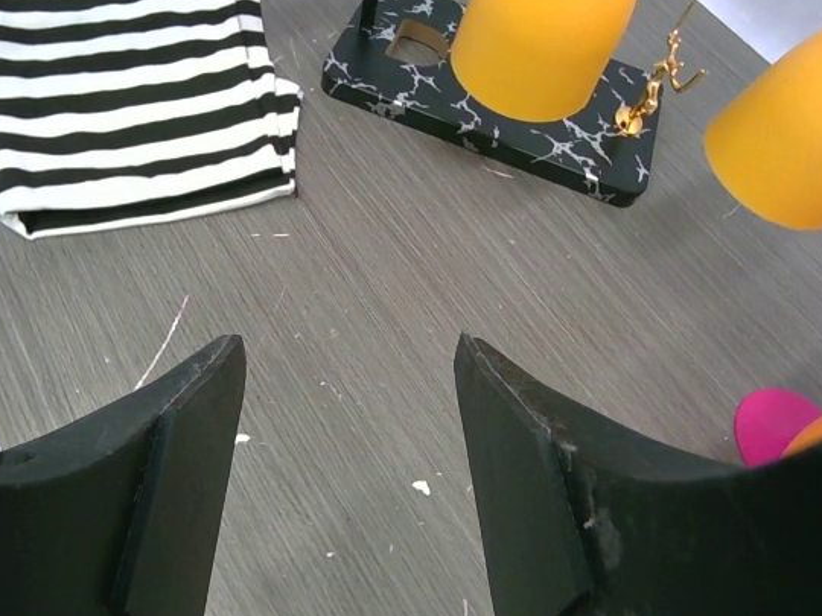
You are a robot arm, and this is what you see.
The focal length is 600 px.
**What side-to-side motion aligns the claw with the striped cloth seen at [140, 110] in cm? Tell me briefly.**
Something like 15.5 cm to the left.

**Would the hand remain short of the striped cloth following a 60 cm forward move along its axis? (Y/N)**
N

